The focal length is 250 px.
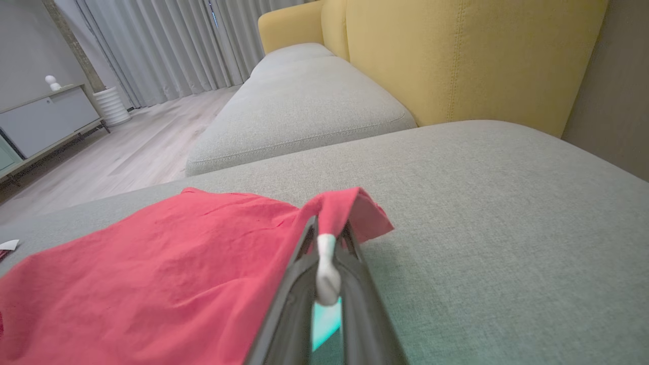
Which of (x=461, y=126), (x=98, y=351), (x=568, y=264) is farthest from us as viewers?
(x=461, y=126)

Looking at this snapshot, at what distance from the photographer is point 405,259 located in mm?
190

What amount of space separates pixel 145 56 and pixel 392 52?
3.537m

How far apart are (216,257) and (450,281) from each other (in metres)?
0.158

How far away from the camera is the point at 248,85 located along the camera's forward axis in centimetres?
102.3

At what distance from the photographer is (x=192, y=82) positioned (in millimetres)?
3178

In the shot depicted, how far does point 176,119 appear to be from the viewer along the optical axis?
233.0 cm

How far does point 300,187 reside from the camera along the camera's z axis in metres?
0.291

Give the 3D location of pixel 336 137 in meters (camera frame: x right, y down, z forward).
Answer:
(0.024, -0.142, 0.541)

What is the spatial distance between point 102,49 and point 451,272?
166.09 inches

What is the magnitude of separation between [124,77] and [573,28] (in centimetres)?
412.0

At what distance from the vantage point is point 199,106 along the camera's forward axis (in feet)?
8.507

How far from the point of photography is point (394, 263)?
0.189 m

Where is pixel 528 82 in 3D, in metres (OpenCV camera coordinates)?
(0.386, -0.230, 0.461)

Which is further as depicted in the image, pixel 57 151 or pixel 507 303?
pixel 57 151

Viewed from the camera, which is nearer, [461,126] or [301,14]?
[461,126]

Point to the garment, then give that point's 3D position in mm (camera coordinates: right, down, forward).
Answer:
(151,274), at (-107, 44, 152)

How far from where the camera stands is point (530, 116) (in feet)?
1.648
